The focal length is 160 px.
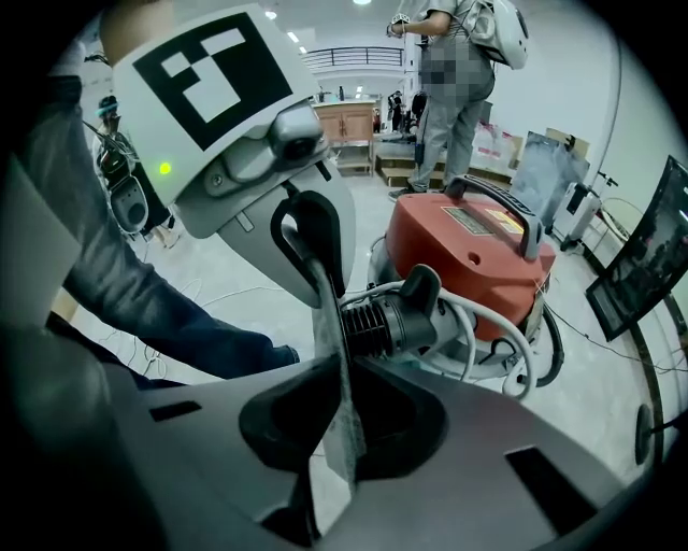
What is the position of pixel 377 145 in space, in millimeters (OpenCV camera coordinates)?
(447, -1848, 1871)

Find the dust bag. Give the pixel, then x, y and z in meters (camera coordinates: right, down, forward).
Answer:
(321, 290), at (-0.020, 0.010, 0.137)

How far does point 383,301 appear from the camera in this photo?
0.456 feet

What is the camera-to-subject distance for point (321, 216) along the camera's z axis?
130 millimetres

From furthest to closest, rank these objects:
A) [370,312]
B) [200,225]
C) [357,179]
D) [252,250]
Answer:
[357,179], [370,312], [252,250], [200,225]

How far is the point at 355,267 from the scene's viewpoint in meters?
0.74

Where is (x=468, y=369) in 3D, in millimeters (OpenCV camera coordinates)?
(118, 88, 122)

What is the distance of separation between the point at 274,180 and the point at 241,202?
26 mm

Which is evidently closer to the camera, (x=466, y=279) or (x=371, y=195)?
(x=466, y=279)

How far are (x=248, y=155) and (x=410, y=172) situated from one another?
1.80m

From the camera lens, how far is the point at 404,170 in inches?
56.94

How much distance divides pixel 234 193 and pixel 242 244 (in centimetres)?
3.2

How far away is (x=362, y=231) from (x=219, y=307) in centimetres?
83.8

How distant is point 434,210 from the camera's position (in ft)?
0.54

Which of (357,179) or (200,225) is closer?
(200,225)

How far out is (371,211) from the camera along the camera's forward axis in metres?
1.09

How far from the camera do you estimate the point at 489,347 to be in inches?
5.23

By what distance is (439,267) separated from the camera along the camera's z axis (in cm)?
13.1
